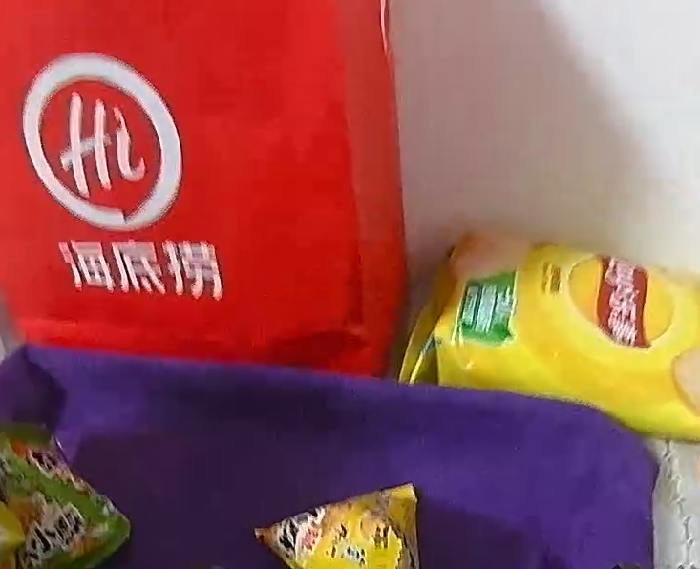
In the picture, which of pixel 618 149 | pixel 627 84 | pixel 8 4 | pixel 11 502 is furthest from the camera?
pixel 618 149

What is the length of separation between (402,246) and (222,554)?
0.641ft

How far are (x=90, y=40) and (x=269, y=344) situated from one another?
16.0 cm

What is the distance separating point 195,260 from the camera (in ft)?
0.84

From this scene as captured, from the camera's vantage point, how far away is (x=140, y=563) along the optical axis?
231 mm

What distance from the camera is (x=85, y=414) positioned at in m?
0.31

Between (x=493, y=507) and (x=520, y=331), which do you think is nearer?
(x=493, y=507)

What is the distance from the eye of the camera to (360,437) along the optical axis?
0.874 feet

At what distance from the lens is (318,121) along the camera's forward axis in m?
0.20

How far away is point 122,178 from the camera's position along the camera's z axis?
23.8cm

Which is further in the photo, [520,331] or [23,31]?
[520,331]

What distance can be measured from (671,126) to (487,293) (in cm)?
14.0

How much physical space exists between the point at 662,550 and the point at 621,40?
248 mm

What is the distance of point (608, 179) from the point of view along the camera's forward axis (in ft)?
1.00

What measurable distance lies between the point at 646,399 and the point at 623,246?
4.39 inches

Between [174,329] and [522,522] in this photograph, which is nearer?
[522,522]

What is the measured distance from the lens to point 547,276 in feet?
0.97

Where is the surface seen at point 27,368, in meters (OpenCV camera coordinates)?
(-0.190, 0.039, 0.306)

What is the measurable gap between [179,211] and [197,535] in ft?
0.47

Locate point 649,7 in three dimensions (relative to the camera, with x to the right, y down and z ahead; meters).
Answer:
(0.139, -0.147, 0.243)

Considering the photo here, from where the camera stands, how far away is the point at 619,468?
0.718 ft

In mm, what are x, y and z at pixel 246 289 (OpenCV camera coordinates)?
(-46, 1, 259)

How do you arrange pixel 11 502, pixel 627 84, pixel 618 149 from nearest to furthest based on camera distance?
pixel 11 502
pixel 627 84
pixel 618 149
